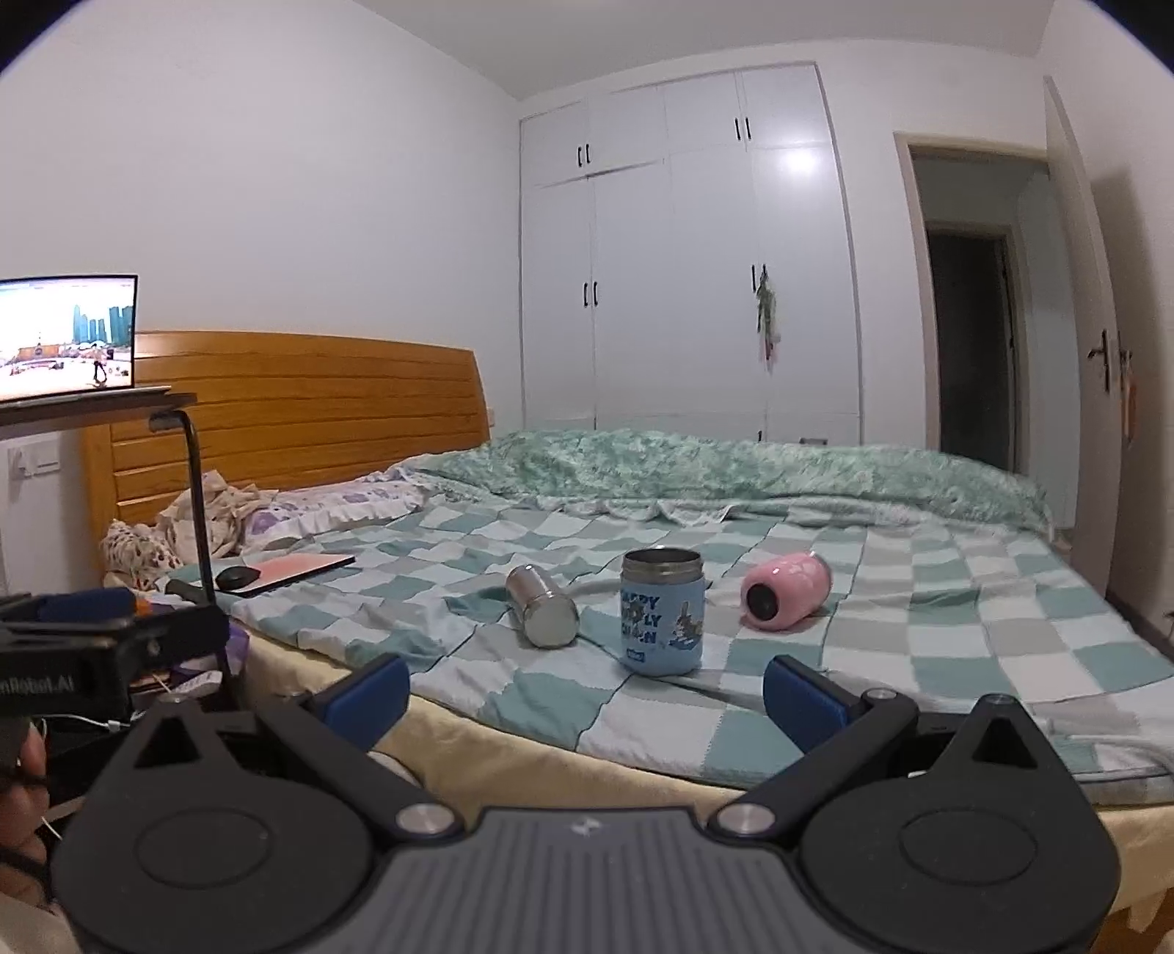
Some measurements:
Q: If you average the pixel positions of the steel cup at pixel x=541, y=604 and the pink cup at pixel x=786, y=589, is the result to the right or left of the steel cup at pixel x=541, y=604? Format: JSON
A: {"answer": "right"}
Q: If this photo were mirrored horizontally, would the steel cup at pixel x=541, y=604 appear to the right or left of the pink cup at pixel x=786, y=589? Format: JSON
A: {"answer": "right"}
